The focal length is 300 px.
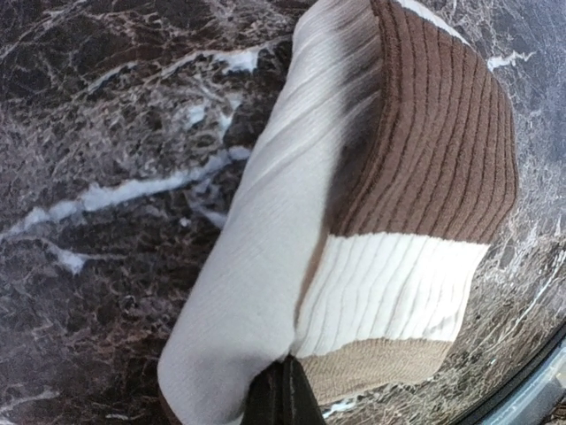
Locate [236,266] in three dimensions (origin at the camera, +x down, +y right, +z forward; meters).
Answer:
(0.013, -0.009, 0.072)

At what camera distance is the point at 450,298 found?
103mm

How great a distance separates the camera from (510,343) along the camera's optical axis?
0.529 feet

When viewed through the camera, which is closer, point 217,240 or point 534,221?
point 217,240

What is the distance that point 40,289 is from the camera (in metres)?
0.067

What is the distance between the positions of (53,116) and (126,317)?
5.9 cm

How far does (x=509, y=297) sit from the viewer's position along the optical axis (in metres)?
0.143

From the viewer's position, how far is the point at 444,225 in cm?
8.7

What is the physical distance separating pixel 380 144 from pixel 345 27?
3.3 centimetres

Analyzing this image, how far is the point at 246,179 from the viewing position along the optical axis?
7.5 cm

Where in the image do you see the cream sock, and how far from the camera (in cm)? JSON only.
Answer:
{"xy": [354, 221], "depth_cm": 7.7}

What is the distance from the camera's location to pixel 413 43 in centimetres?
6.8

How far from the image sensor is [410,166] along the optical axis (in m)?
0.076

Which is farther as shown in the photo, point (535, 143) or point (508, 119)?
point (535, 143)

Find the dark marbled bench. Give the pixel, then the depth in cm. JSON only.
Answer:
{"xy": [106, 177], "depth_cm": 6.9}

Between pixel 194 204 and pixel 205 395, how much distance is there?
0.051m

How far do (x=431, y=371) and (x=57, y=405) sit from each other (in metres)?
0.152

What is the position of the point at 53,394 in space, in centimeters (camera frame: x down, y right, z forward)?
(6.3, -7.7, 7.3)

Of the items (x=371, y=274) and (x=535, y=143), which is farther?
(x=535, y=143)
